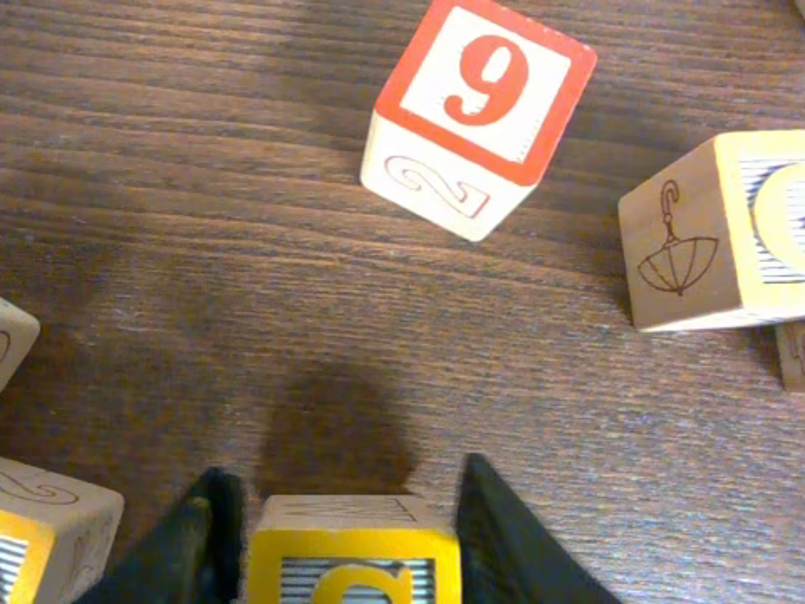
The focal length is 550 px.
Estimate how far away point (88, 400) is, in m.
0.113
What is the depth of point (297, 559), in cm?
7.8
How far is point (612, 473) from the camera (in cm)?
11.2
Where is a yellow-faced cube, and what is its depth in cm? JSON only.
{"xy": [356, 547], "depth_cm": 7.9}
